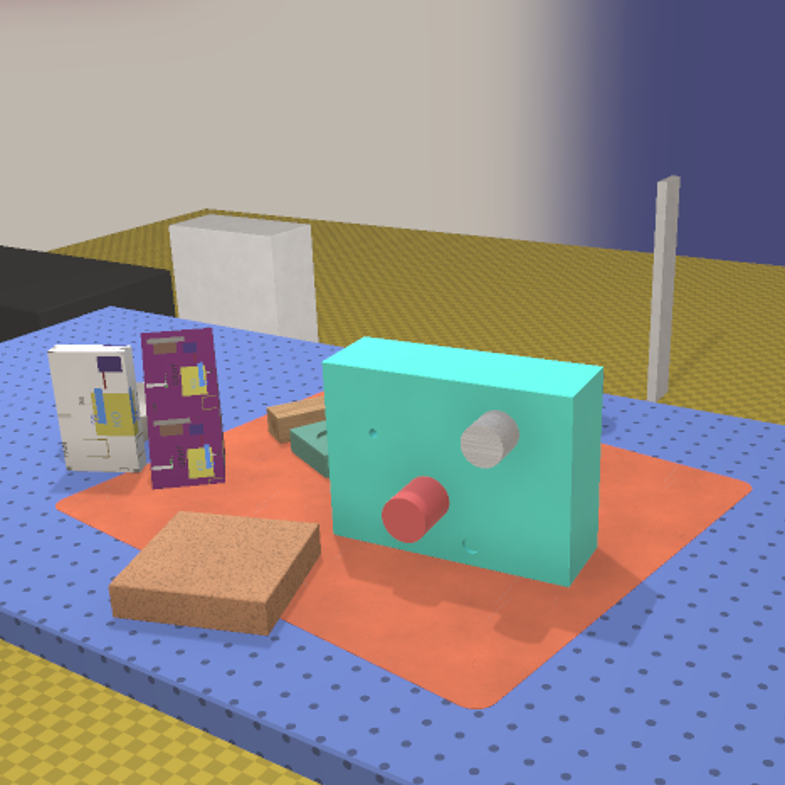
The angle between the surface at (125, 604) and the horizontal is 90°.
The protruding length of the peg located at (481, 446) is 2.8 cm.
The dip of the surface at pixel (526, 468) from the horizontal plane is 90°.
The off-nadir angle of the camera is 69°.
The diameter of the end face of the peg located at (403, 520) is 3.5 cm.
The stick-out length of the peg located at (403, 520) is 3.9 cm.
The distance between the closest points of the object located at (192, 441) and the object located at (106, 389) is 0.8 cm.
